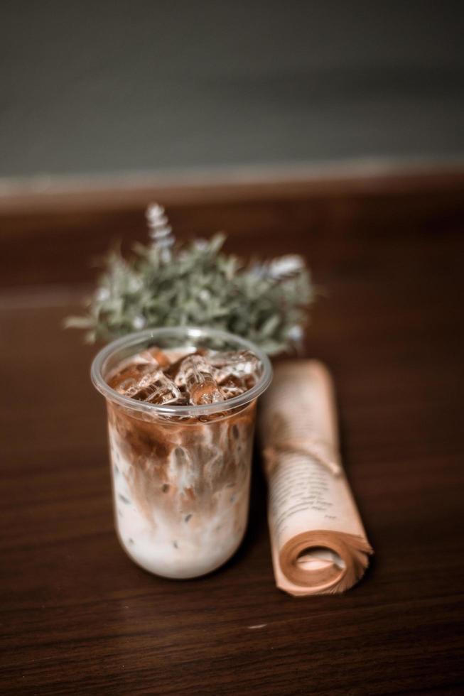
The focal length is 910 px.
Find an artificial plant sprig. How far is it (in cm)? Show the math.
Position in the image: (200, 291)
Opposite edges: (97, 287), (313, 297)
Apparent size = √((313 - 97)² + (297 - 287)²) = 216 px
Physical size ≈ 13.8 cm
Distance from the camera = focal length × physical size / apparent size = 910 × 13.8 / 216 = 58.1 cm
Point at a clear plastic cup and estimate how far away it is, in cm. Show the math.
Position in the image: (180, 461)
Opposite edges: (174, 329), (185, 576)
Apparent size = √((185 - 174)² + (576 - 329)²) = 247 px
Physical size ≈ 12.9 cm
Distance from the camera = focal length × physical size / apparent size = 910 × 12.9 / 247 = 47.5 cm
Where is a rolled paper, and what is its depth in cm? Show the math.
Position in the image: (308, 486)
Opposite edges: (291, 362), (323, 592)
Apparent size = √((323 - 291)² + (592 - 362)²) = 232 px
Physical size ≈ 13.1 cm
Distance from the camera = focal length × physical size / apparent size = 910 × 13.1 / 232 = 51.4 cm
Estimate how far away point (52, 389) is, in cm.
68.5
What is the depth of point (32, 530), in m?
0.529
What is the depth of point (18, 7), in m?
0.786
